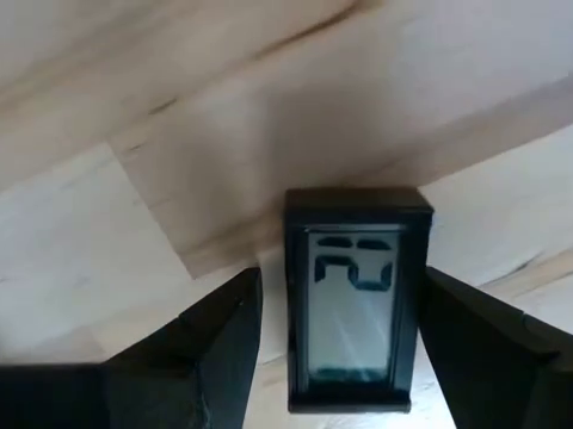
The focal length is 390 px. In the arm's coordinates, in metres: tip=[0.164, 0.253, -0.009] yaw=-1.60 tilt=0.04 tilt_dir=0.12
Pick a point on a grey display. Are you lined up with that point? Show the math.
Grey display: pixel (357, 297)
Going straight down, the gripper lands at: (344, 281)
Offset right in the image ≈ 0.002 m
Offset up in the image ≈ 0.000 m
Image right, in the arm's axes = (cos(yaw), sin(yaw)) = (cos(-1.60), sin(-1.60)) = (-0.029, -1.000)
Image up, in the arm's axes = (-sin(yaw), cos(yaw)) = (1.000, -0.029)
Move = offset right × image right + offset up × image up = 0.002 × (-0.029, -1.000) + 0.000 × (1.000, -0.029) = (0.000, -0.002) m
Goal = tip + move = (0.164, 0.253) + (0.000, -0.002) = (0.164, 0.251) m
Length of the move = √(0.000² + (-0.002)²) = 0.002 m
Lined up (within 0.02 m)? 0.002 < 0.02, so yes
